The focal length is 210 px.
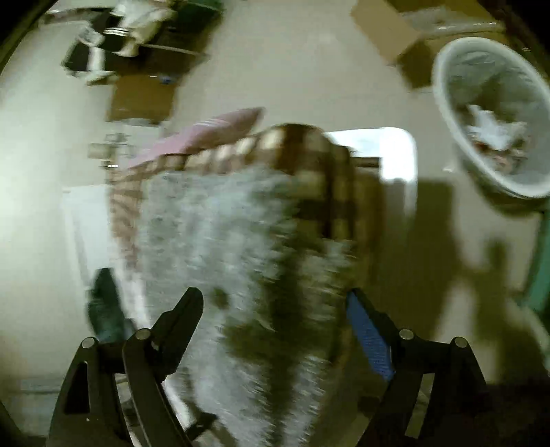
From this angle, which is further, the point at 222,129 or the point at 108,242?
the point at 108,242

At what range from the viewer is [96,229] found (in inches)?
53.80

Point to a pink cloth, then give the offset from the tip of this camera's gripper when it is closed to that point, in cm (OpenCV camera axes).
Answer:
(219, 127), offset (-7.7, -17.9, 12.9)

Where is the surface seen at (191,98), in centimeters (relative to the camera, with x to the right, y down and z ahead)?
(-57.3, -91.3, 115.9)

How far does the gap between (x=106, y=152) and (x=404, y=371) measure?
207.7 centimetres

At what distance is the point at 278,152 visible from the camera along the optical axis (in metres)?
0.12

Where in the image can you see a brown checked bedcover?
[309,144]

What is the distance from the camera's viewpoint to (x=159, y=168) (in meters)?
0.23

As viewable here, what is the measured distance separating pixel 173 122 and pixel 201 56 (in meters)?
0.58

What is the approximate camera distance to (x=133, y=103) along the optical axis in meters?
1.12

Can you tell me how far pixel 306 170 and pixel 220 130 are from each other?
0.19 meters

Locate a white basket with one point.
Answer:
(447, 113)

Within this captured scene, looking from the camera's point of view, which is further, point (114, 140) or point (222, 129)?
point (114, 140)

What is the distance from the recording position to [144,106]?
121.3cm

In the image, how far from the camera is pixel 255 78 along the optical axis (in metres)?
0.76

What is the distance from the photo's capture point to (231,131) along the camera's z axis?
10.61 inches

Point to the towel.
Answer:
(213, 234)

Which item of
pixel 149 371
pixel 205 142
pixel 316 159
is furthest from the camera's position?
pixel 205 142

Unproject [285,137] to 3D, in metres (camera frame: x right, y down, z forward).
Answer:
(0.006, -0.058, 0.121)

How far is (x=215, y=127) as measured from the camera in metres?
0.25

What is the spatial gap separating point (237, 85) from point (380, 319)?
1.10 metres
